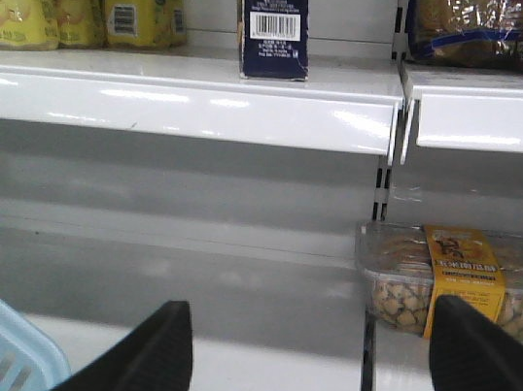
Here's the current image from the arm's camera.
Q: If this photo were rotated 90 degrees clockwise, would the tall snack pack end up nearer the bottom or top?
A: top
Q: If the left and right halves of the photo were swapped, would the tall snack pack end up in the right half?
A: yes
